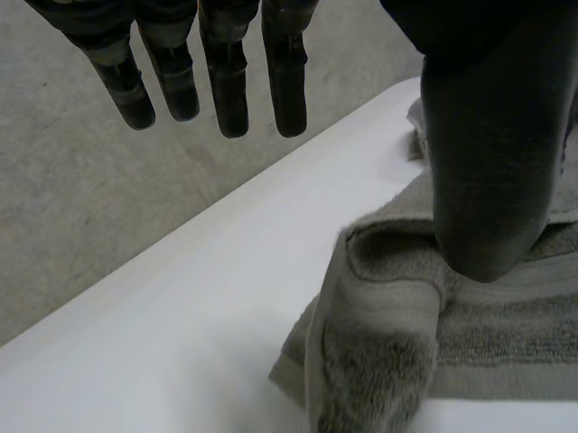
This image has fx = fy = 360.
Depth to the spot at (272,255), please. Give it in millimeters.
433mm
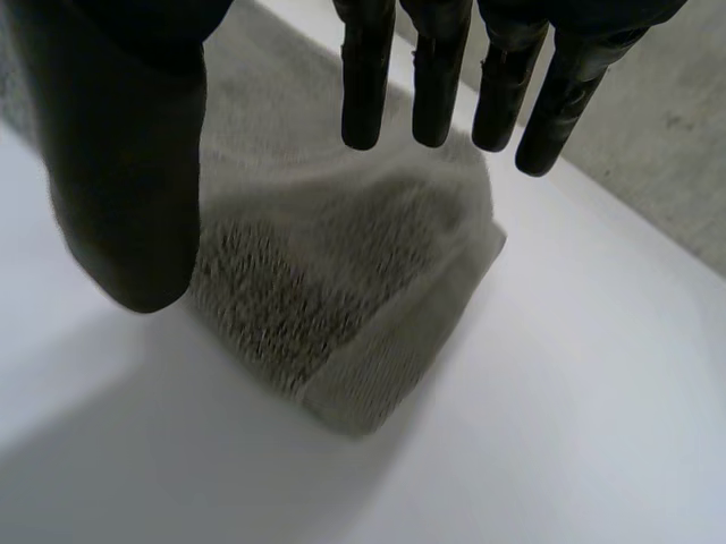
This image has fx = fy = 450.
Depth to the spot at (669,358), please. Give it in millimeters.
399mm
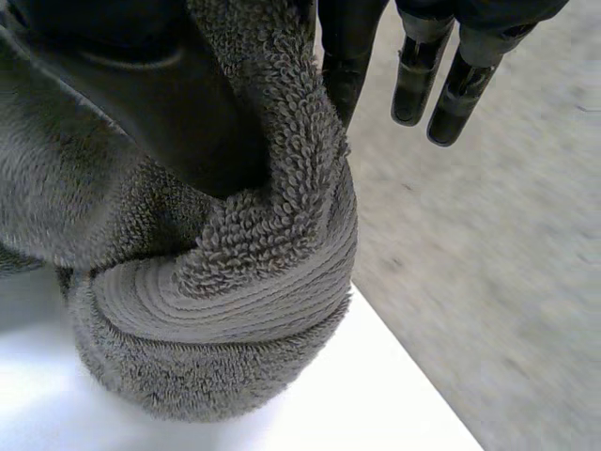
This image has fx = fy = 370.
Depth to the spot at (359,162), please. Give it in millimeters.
613mm
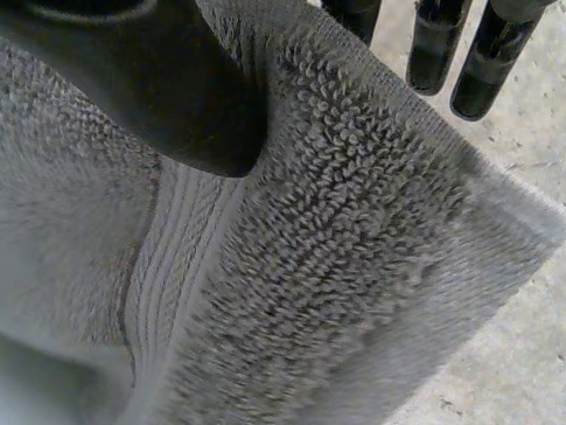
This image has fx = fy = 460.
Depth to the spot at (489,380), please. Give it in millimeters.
558mm
